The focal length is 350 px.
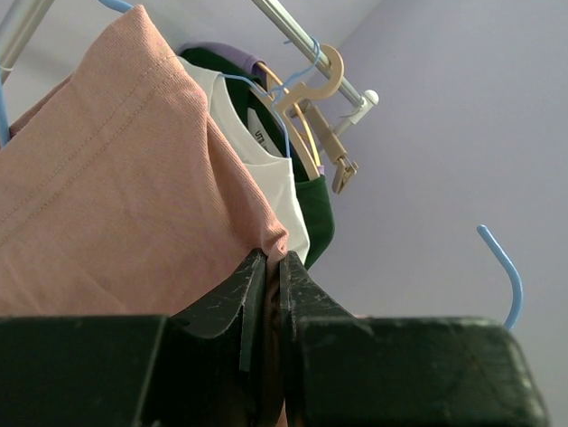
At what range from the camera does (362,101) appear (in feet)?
2.003

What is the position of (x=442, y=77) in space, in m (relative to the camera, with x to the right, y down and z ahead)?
(0.316, -0.270, 0.696)

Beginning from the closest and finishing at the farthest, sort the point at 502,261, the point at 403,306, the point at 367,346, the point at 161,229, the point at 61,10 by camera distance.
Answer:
the point at 367,346, the point at 161,229, the point at 61,10, the point at 502,261, the point at 403,306

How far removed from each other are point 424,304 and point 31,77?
77.3 cm

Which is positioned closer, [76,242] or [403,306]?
[76,242]

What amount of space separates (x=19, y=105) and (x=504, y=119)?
818 mm

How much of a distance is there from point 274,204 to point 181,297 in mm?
340

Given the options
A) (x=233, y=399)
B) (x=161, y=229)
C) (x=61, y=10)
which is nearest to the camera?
(x=233, y=399)

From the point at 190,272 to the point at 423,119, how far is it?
2.236 ft

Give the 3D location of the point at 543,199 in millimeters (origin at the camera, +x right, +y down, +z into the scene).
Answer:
(443, -24, 593)

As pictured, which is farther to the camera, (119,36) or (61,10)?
(61,10)

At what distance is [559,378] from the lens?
563 millimetres

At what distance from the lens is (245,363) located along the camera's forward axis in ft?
0.228

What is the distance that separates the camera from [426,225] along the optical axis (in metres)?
0.692

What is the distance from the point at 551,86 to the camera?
599 mm

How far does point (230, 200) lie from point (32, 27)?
0.926ft

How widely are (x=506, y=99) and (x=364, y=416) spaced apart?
75.8 cm

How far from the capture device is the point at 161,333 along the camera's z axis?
1.34 inches

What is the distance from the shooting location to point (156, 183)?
13.9 cm

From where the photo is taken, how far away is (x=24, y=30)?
289 mm

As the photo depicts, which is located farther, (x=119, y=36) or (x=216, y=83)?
(x=216, y=83)

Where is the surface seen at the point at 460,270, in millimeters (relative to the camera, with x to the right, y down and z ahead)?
(332, 106, 653)

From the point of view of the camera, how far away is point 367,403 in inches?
1.16
